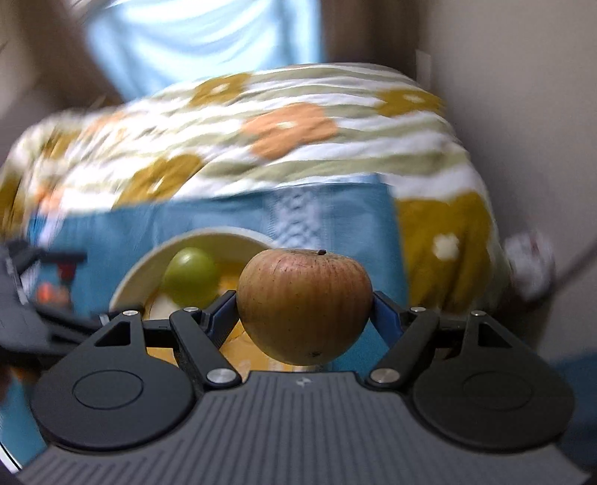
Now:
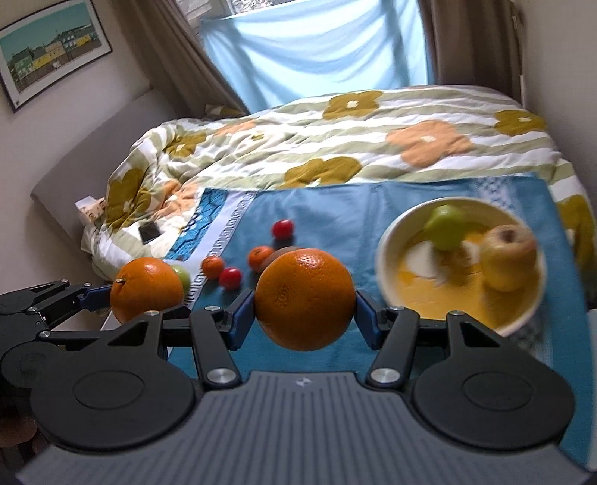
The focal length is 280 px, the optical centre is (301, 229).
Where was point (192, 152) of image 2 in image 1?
[65, 152]
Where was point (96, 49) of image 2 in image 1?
out of view
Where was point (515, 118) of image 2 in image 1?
[402, 97]
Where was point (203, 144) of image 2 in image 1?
[76, 141]
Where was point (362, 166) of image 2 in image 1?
[206, 162]
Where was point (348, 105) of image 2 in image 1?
[213, 90]
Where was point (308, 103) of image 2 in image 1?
[177, 90]
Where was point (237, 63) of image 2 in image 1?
[120, 49]
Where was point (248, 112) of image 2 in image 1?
[129, 100]
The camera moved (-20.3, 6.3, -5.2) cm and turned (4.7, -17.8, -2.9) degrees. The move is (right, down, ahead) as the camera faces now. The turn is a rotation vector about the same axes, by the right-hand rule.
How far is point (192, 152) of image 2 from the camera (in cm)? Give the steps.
Match in image 1: (65, 152)
Lens distortion: too large to triangulate
Estimated depth ~ 123.4 cm
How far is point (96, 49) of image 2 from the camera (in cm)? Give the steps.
Match in image 1: out of view, so can't triangulate
Estimated depth ~ 104.2 cm
